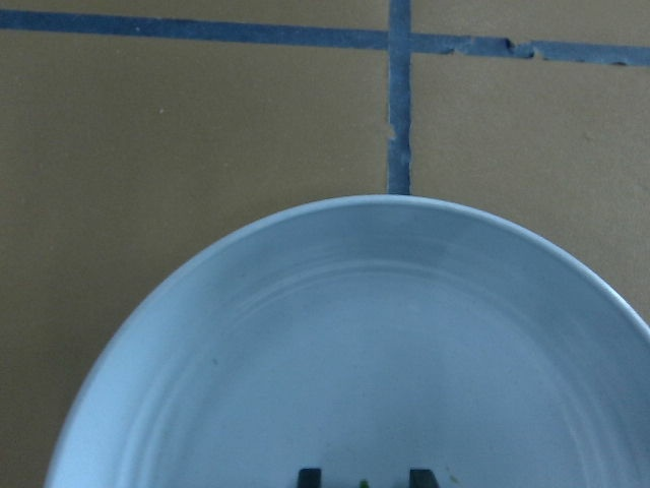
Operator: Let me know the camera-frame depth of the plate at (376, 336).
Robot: Roughly 0.171 m
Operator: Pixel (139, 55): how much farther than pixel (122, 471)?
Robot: Roughly 0.050 m
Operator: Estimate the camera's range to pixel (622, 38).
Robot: Roughly 0.209 m
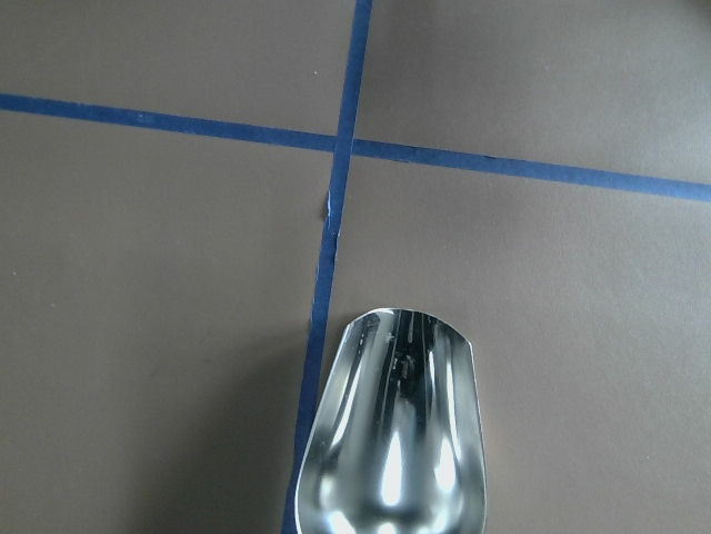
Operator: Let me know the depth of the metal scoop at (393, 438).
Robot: Roughly 0.275 m
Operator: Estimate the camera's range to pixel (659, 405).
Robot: Roughly 0.304 m
